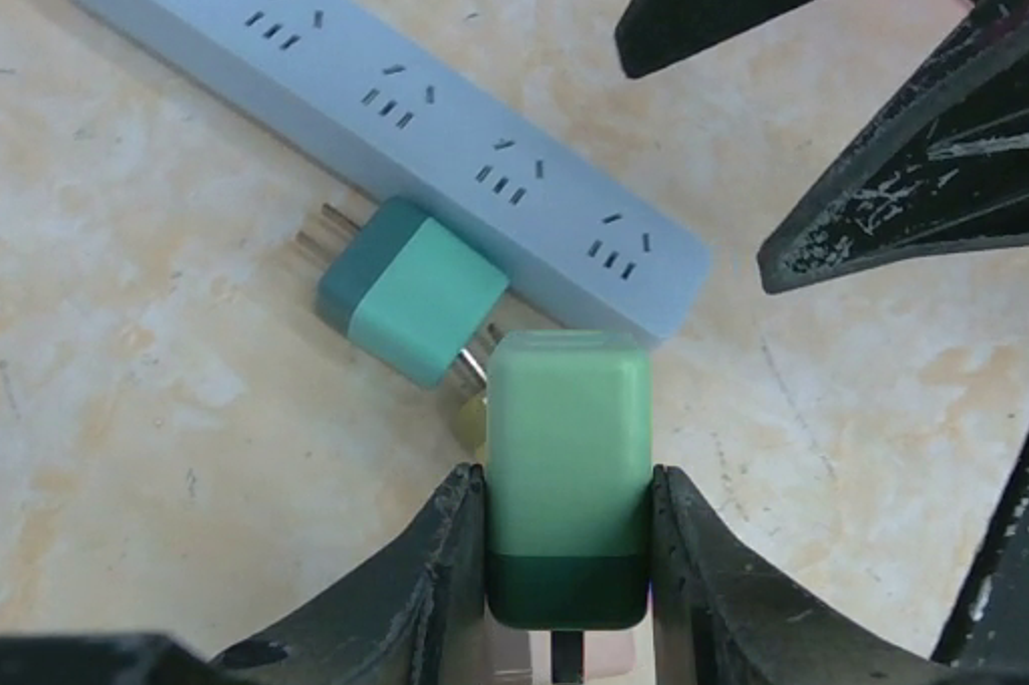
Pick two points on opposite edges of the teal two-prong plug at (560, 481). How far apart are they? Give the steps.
Real size ≈ 2.5 cm
Opposite edges: (487, 481), (650, 481)
Apparent size = 650 - 487 = 163 px
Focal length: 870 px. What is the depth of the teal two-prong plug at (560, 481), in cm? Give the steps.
Distance = focal length * real size / apparent size = 870 * 2.5 / 163 = 13.3 cm
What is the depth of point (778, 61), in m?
0.36
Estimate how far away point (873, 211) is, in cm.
15.3
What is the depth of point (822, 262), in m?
0.16
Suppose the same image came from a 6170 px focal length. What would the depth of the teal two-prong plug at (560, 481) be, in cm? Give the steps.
Distance = focal length * real size / apparent size = 6170 * 2.5 / 163 = 94.6 cm
